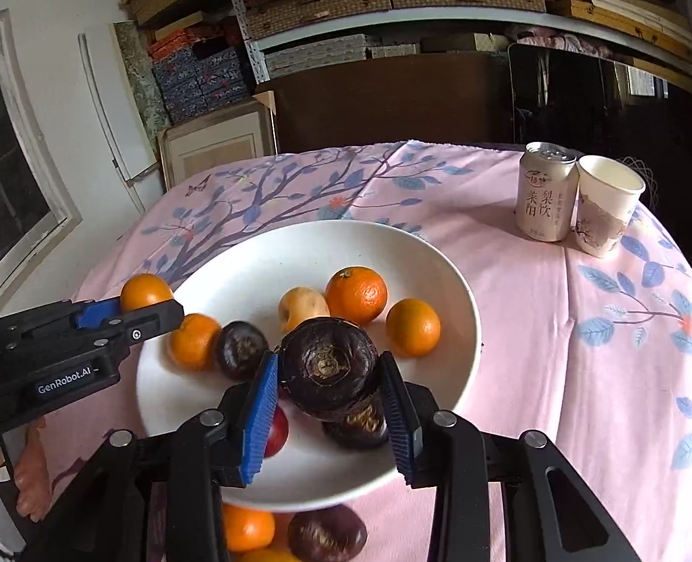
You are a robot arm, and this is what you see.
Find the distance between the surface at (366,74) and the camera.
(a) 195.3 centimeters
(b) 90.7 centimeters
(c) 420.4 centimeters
b
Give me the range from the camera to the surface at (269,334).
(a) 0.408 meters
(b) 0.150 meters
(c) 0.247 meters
c
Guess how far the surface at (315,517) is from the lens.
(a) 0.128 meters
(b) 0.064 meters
a
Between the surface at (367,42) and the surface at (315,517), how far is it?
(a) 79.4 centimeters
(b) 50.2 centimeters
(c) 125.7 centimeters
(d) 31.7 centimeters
c
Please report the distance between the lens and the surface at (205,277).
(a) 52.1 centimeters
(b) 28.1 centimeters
b
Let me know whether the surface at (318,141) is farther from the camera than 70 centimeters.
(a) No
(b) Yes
b
